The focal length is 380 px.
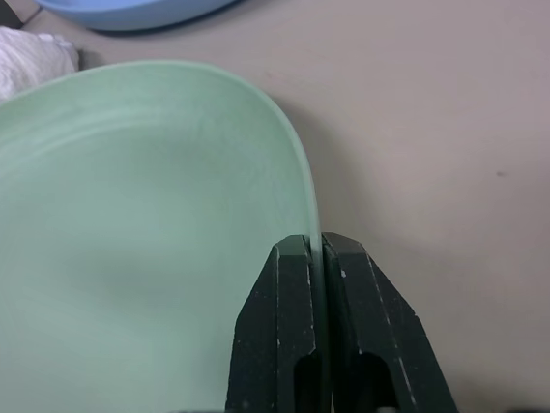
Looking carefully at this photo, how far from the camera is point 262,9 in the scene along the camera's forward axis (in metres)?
0.190

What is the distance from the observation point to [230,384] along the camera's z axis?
0.189ft

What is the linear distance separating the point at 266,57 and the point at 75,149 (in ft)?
0.315

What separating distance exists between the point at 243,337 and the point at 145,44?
0.628 ft

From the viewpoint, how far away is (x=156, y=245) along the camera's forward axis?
0.132 m

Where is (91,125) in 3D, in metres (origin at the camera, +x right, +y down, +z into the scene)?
(-0.082, -0.036, 0.167)

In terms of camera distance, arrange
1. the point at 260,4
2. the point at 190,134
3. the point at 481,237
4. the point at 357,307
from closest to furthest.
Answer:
1. the point at 357,307
2. the point at 481,237
3. the point at 190,134
4. the point at 260,4

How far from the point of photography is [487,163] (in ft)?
0.402

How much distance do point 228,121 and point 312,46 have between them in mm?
62

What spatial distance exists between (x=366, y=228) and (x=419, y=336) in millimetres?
59

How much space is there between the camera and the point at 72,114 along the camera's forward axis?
167mm

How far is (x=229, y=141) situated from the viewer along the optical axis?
5.40 inches

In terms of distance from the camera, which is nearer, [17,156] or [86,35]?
[17,156]

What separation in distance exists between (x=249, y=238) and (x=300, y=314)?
5.6 cm

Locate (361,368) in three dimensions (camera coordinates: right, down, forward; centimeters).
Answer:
(1.4, 2.7, 6.3)

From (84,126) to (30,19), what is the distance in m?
0.143

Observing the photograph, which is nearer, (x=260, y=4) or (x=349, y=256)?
(x=349, y=256)

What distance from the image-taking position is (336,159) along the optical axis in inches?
5.46

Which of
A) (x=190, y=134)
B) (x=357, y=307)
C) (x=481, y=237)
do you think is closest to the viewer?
(x=357, y=307)

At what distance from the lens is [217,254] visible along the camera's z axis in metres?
0.122

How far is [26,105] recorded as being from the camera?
165mm

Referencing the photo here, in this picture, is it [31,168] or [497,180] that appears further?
[31,168]

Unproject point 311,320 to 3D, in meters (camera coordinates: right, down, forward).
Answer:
(0.006, 0.020, 0.065)
